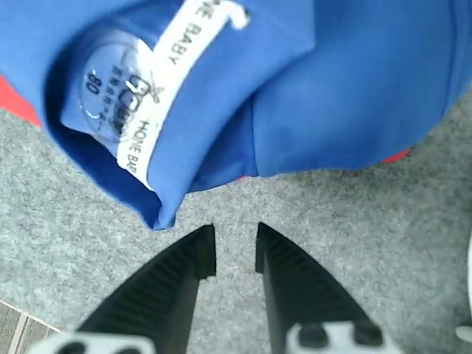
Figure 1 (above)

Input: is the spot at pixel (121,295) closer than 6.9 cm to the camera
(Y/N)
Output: N
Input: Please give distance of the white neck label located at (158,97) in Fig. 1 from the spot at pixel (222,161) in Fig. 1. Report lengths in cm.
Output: A straight line from the white neck label located at (158,97) in Fig. 1 to the spot at pixel (222,161) in Fig. 1 would be 6.4 cm long.
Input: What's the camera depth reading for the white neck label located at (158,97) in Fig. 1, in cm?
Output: The camera sees the white neck label located at (158,97) in Fig. 1 at a depth of 9.2 cm.
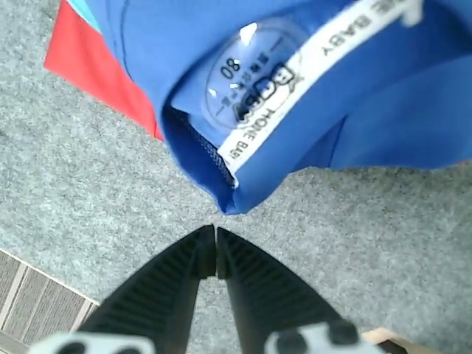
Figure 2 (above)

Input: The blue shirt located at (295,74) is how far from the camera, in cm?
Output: From the lens, the blue shirt located at (295,74) is about 8.7 cm away.
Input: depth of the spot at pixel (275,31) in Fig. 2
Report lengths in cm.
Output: The spot at pixel (275,31) in Fig. 2 is at a depth of 7.9 cm.
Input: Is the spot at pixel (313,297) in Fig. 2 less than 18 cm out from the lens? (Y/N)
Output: Y
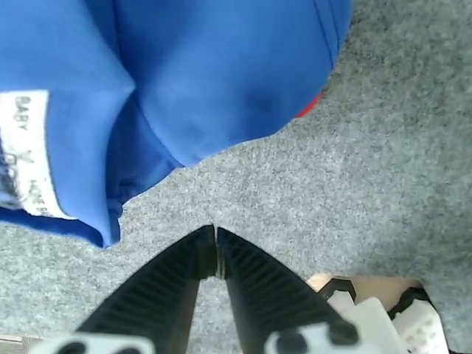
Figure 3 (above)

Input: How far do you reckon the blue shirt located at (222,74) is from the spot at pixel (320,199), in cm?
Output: As the crow flies, the blue shirt located at (222,74) to the spot at pixel (320,199) is 11.4 cm.
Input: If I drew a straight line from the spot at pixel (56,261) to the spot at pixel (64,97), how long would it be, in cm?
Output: The straight-line distance between the spot at pixel (56,261) and the spot at pixel (64,97) is 18.5 cm.
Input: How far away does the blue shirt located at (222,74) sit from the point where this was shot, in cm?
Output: The range from the camera to the blue shirt located at (222,74) is 12.3 cm.
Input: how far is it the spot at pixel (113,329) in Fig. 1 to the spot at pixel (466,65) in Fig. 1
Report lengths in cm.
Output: distance from the spot at pixel (113,329) in Fig. 1 to the spot at pixel (466,65) in Fig. 1 is roughly 14.8 cm
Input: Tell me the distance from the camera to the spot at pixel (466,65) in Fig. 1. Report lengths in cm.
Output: The camera is separated from the spot at pixel (466,65) in Fig. 1 by 12.5 cm.
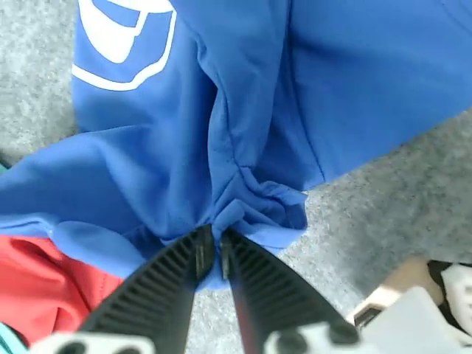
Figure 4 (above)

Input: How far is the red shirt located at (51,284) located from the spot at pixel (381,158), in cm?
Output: The vector from the red shirt located at (51,284) to the spot at pixel (381,158) has a length of 18.3 cm.
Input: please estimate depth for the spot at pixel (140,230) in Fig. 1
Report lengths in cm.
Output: The distance from the camera to the spot at pixel (140,230) in Fig. 1 is 21.3 cm.
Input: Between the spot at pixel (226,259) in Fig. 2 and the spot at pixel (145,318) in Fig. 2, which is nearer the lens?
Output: The nearer to the camera, of the spot at pixel (145,318) in Fig. 2 and the spot at pixel (226,259) in Fig. 2, is the spot at pixel (145,318) in Fig. 2.
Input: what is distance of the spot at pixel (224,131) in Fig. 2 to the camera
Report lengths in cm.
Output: Looking through the camera, the spot at pixel (224,131) in Fig. 2 is about 10.4 cm away.
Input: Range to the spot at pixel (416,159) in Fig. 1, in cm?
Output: Measured from the camera, the spot at pixel (416,159) in Fig. 1 is 18.2 cm away.
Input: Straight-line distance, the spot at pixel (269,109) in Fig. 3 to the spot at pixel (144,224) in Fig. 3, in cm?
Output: Between the spot at pixel (269,109) in Fig. 3 and the spot at pixel (144,224) in Fig. 3, the distance is 12.2 cm.
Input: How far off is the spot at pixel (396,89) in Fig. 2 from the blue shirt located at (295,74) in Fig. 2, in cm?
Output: distance from the blue shirt located at (295,74) in Fig. 2 to the spot at pixel (396,89) in Fig. 2 is roughly 5.4 cm
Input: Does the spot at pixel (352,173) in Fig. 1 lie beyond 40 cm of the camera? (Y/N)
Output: N
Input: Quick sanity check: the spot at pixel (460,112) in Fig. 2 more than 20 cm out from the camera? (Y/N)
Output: N
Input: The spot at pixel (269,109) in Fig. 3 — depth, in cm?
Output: The distance from the camera to the spot at pixel (269,109) in Fig. 3 is 14.3 cm.
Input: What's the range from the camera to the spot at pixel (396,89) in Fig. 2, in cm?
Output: The depth of the spot at pixel (396,89) in Fig. 2 is 12.0 cm.
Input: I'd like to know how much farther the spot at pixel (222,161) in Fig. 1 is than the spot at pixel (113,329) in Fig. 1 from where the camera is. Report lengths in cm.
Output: The extra depth of the spot at pixel (222,161) in Fig. 1 over the spot at pixel (113,329) in Fig. 1 is 7.2 cm.
